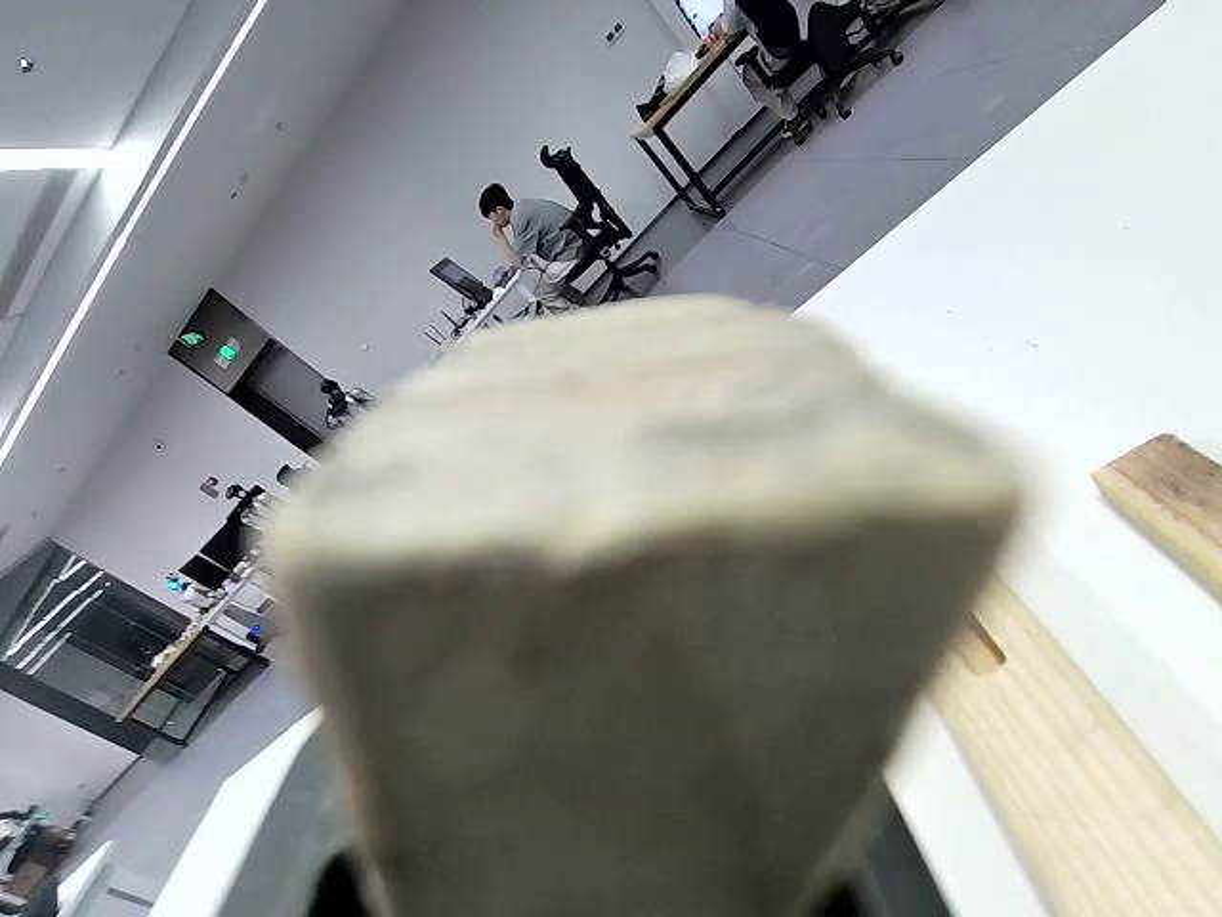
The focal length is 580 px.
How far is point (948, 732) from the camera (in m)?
0.189
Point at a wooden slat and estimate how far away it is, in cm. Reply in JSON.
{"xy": [1110, 839], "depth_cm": 14.6}
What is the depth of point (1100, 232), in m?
0.269
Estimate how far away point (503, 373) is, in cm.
6.8
